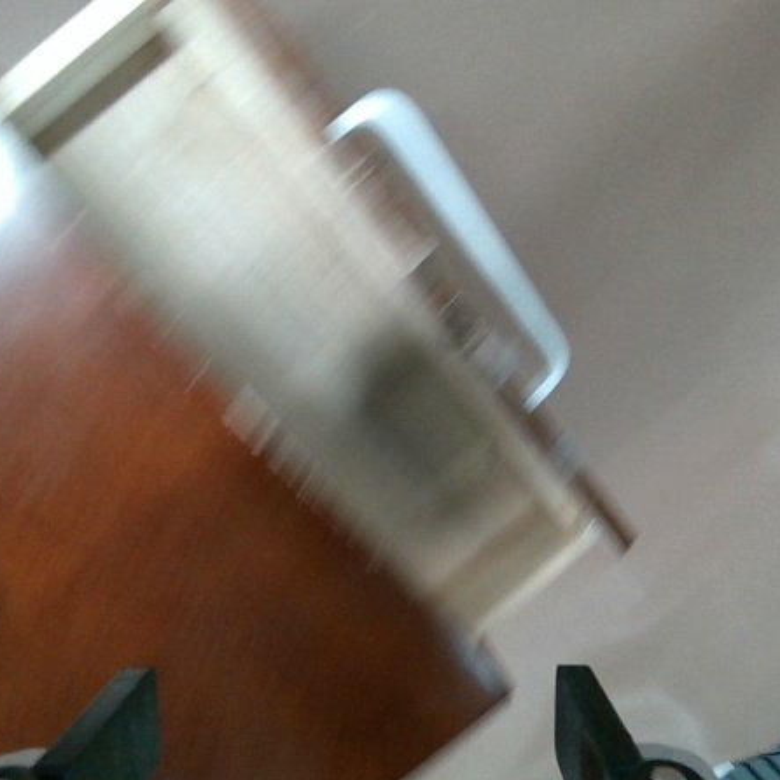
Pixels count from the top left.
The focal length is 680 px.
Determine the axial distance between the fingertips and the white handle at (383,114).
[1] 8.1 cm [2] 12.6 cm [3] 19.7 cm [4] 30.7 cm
3
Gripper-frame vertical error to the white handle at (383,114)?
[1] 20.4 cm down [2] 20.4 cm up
2
